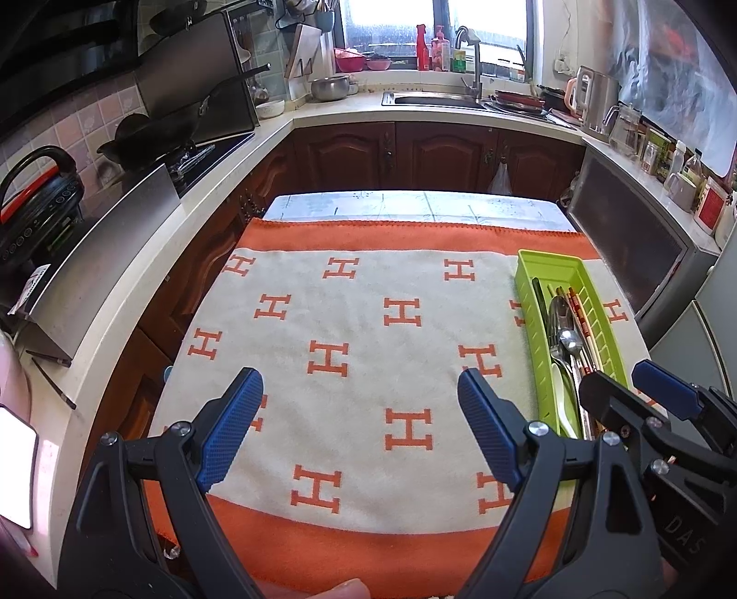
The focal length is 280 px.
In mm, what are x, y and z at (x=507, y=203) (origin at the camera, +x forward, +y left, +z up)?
(524, -309, 182)

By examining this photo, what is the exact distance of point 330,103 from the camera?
3.058 ft

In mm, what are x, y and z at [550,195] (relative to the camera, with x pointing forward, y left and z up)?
(888, -739, 369)

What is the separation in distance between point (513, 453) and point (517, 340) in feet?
0.925

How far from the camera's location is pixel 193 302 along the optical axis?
1.451 feet

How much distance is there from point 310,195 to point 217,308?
332 millimetres

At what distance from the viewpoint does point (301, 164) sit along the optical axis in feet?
3.024

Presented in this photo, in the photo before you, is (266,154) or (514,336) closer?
(514,336)

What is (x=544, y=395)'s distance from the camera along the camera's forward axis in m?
0.231

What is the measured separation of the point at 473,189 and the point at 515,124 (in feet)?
0.978

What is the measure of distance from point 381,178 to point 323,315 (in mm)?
737

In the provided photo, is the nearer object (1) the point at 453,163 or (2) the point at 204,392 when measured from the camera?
(2) the point at 204,392

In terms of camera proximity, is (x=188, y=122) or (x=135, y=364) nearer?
(x=135, y=364)

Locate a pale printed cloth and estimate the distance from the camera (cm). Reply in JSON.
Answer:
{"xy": [415, 205], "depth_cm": 52.5}

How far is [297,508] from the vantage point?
19.5cm

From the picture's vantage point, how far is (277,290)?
0.386m

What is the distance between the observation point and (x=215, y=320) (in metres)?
0.353

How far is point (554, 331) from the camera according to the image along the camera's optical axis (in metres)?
0.281
